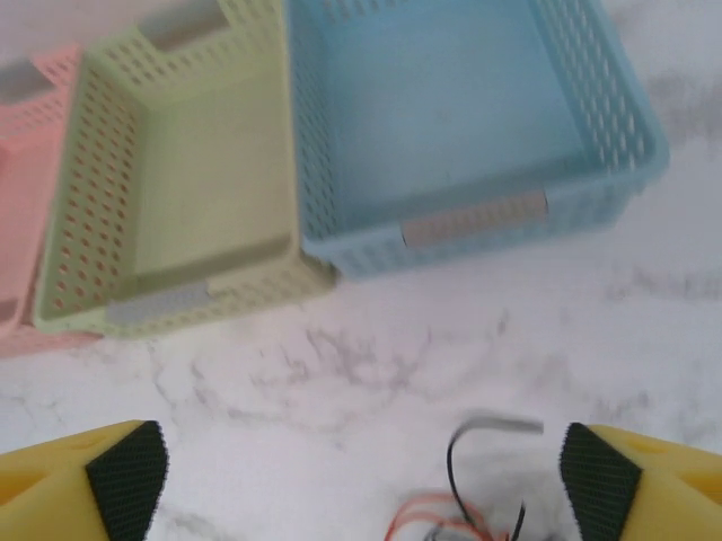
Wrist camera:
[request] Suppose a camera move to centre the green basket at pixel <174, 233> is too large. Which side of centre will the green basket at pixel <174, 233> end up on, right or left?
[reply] right
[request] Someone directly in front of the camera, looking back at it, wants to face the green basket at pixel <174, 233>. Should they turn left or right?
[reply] right
